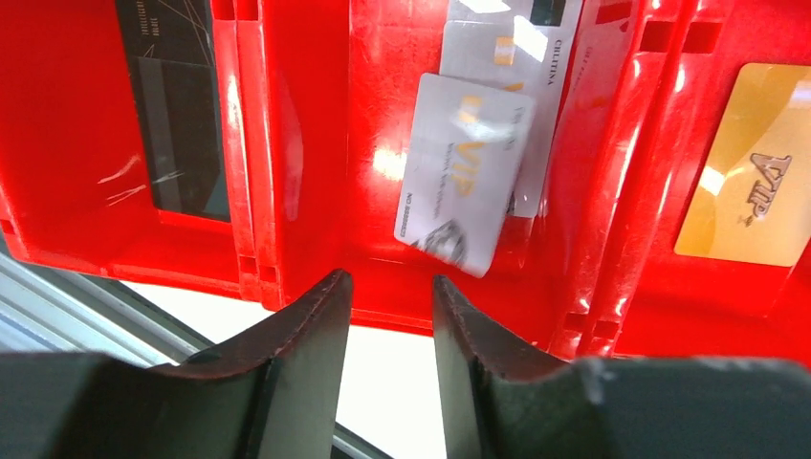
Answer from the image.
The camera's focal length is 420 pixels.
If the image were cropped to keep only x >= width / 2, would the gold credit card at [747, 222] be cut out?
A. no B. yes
A

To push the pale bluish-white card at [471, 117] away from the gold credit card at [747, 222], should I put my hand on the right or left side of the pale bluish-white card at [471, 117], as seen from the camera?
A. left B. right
B

